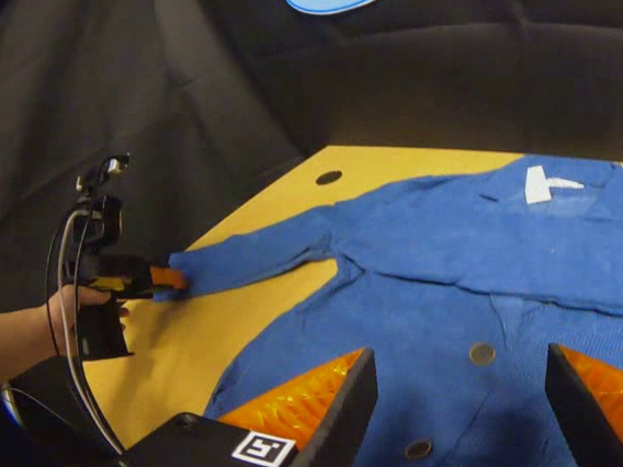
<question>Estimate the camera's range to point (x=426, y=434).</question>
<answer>20.4 cm.</answer>
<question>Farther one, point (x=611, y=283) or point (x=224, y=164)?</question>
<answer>Point (x=224, y=164).</answer>
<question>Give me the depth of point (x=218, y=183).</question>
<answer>92.4 cm.</answer>
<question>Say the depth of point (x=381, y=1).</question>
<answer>45.0 cm.</answer>
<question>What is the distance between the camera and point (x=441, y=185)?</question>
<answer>48.6 cm.</answer>
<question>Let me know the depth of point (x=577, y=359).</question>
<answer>9.8 cm.</answer>
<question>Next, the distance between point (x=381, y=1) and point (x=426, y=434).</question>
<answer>63.4 cm.</answer>
